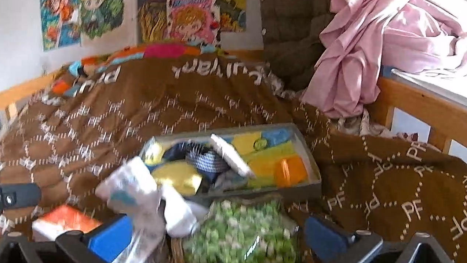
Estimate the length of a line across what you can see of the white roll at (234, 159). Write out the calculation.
Physical span ≈ 9.6 cm
Opposite edges: (211, 134), (250, 176)
Span in the image = √((250 − 211)² + (176 − 134)²) = 57 px
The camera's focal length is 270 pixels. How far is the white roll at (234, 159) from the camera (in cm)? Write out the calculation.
Depth = focal length × physical span ÷ span in the image = 270 × 9.6 ÷ 57 = 45.5 cm
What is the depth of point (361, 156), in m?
0.385
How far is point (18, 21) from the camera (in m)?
1.105
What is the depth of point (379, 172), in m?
0.352
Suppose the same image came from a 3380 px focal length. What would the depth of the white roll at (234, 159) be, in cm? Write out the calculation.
Depth = focal length × physical span ÷ span in the image = 3380 × 9.6 ÷ 57 = 569.3 cm
